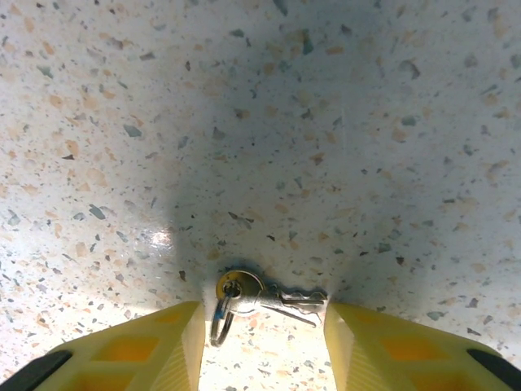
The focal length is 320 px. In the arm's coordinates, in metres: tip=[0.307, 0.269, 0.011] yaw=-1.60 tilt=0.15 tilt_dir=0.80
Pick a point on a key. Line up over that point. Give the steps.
Key: pixel (281, 300)
Where the gripper would land: (266, 314)
Offset right in the picture ≈ 0.005 m
Offset up in the picture ≈ 0.005 m
Picture right, in the arm's axes = (cos(yaw), sin(yaw)) = (cos(-1.60), sin(-1.60)) = (-0.029, -1.000)
Picture up, in the arm's axes = (-sin(yaw), cos(yaw)) = (1.000, -0.029)
Move = offset right × picture right + offset up × picture up = 0.005 × (-0.029, -1.000) + 0.005 × (1.000, -0.029) = (0.005, -0.005) m
Target = tip + move = (0.307, 0.269) + (0.005, -0.005) = (0.312, 0.264) m
Length of the move = √(0.005² + (-0.005)²) = 0.007 m
Already lined up (within 0.02 m)? 0.007 < 0.02, so yes
